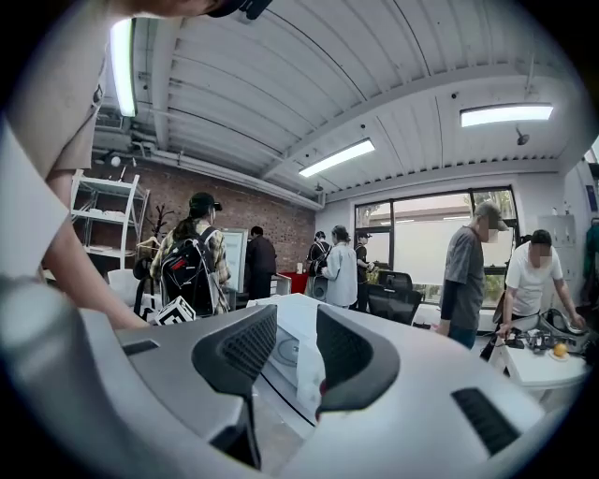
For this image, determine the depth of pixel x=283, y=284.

290.6 cm

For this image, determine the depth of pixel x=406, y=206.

269.6 cm

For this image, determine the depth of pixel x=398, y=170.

231.2 cm

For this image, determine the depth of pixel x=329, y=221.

399.6 cm

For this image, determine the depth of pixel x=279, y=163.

232.0 cm

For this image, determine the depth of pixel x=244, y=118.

150.0 cm

